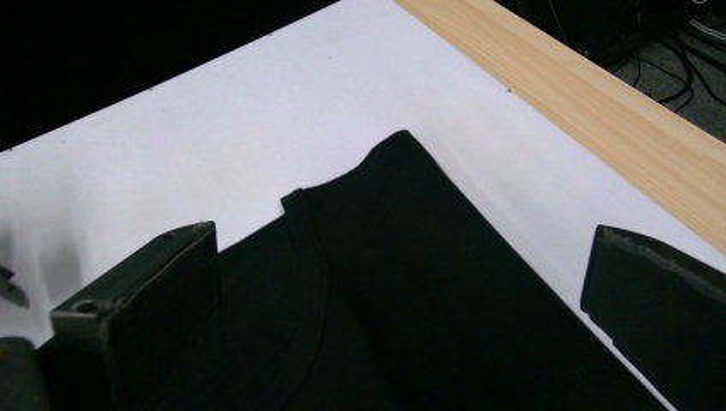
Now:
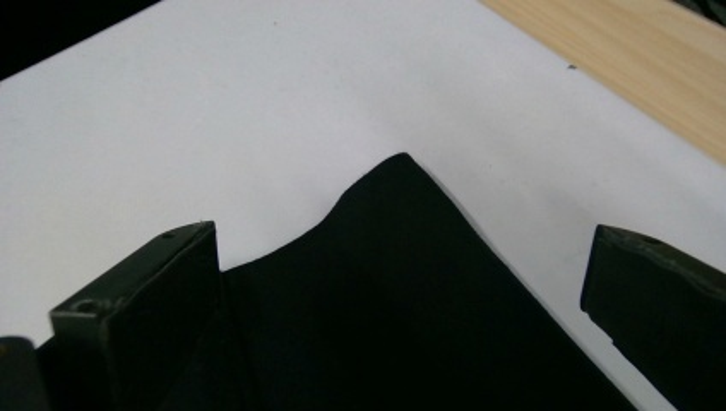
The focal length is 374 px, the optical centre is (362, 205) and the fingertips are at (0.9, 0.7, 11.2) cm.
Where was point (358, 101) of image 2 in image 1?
[379, 104]
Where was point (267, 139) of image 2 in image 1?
[324, 125]
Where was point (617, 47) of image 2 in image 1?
[545, 81]
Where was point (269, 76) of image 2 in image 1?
[326, 89]
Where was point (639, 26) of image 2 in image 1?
[561, 70]
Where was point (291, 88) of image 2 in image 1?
[339, 96]
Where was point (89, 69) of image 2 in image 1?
[211, 80]
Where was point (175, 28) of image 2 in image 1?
[265, 57]
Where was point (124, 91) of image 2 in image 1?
[234, 94]
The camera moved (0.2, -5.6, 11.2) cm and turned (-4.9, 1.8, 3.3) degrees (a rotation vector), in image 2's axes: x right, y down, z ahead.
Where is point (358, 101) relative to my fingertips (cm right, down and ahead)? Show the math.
In image 1: (379, 104)
Lens distortion: small
Corrected for the turn = (379, 104) rotated by (4.9, -1.8, -3.3) degrees = (361, 68)
Shift in y = 68 - 101 = -33 px
Pixels from centre = 68 - 205 = -137 px
Depth = (focal length * move down - pixels from centre * move ahead) / shift = (374 * (-5.6) - (-137) * 11.2) / (-33) = (-2094.4 - (-1534.4)) / (-33) = -560 / (-33) = 17.0 cm
Right of the camera = (x - centre x) * depth / focal length = (358 - 362) * 17.0 / 374 = -0.2 cm
Down from the camera = (y - centre y) * depth / focal length = (101 - 205) * 17.0 / 374 = -4.7 cm
From the fingertips = (right, down, depth) - fingertips = (-0.2, -4.7, 17.0) - (0.9, 0.7, 11.2) = (-1.1, -5.4, 5.8) cm
Between the fingers? no
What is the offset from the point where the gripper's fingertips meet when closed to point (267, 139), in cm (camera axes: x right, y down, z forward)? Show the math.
In image 1: (324, 125)
Lens distortion: small
Corrected for the turn = (324, 125) rotated by (4.9, -1.8, -3.3) degrees = (306, 93)
Shift in y = 93 - 139 = -46 px
Pixels from centre = 93 - 205 = -112 px
Depth = (focal length * move down - pixels from centre * move ahead) / shift = (374 * (-5.6) - (-112) * 11.2) / (-46) = (-2094.4 - (-1254.4)) / (-46) = -840 / (-46) = 18.3 cm
Right of the camera = (x - centre x) * depth / focal length = (267 - 362) * 18.3 / 374 = -4.6 cm
Down from the camera = (y - centre y) * depth / focal length = (139 - 205) * 18.3 / 374 = -3.2 cm
From the fingertips = (right, down, depth) - fingertips = (-4.6, -3.2, 18.3) - (0.9, 0.7, 11.2) = (-5.5, -3.9, 7.1) cm
Between the fingers? no
